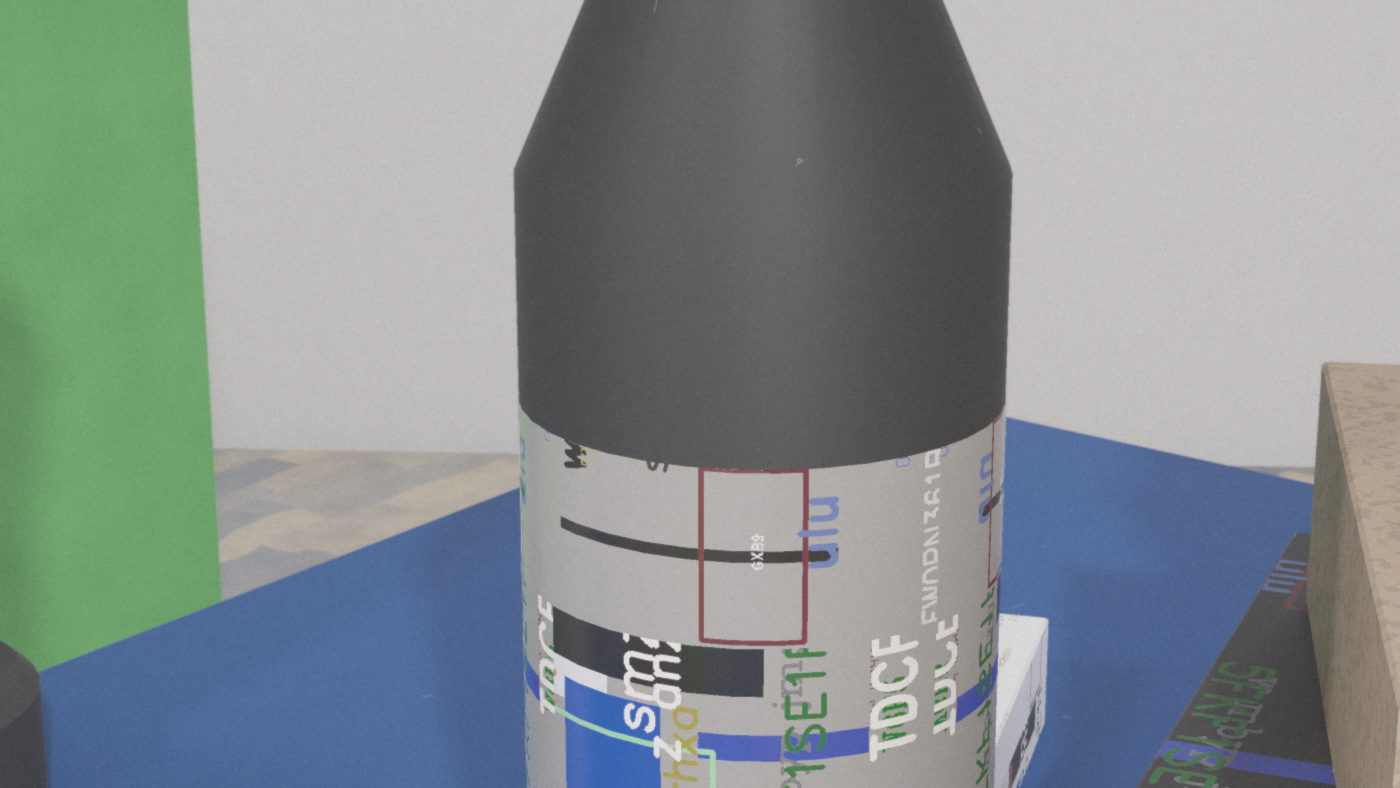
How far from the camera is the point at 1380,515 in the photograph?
17.63 inches

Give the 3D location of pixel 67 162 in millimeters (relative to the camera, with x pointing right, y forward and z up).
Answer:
(-252, 1106, 92)

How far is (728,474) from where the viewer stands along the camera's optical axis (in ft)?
1.31

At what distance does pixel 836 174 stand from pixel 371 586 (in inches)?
15.96

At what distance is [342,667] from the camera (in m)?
0.71

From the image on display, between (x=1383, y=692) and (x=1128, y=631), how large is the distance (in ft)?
1.12

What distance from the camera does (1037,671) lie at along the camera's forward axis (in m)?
0.66

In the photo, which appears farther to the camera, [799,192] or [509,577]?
[509,577]

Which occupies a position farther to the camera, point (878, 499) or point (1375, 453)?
point (1375, 453)

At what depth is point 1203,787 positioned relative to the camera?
0.47 metres

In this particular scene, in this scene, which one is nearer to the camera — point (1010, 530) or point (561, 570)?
point (561, 570)

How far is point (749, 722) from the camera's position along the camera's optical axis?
410 millimetres

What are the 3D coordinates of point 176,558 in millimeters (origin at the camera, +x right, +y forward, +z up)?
(-225, 1192, -71)

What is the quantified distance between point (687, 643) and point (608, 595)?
0.01 meters

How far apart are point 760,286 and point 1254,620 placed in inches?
7.38

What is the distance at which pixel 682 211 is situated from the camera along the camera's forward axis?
389 mm

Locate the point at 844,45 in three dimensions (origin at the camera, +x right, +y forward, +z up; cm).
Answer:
(2.0, 39.2, 4.9)

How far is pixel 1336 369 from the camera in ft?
1.73

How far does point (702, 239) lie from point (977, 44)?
102.20 inches

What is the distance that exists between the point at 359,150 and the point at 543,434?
103.94 inches

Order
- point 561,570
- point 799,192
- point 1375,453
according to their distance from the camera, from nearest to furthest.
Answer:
point 799,192 → point 561,570 → point 1375,453

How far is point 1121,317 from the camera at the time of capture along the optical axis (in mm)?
3023

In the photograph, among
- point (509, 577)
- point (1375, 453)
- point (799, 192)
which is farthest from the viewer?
point (509, 577)
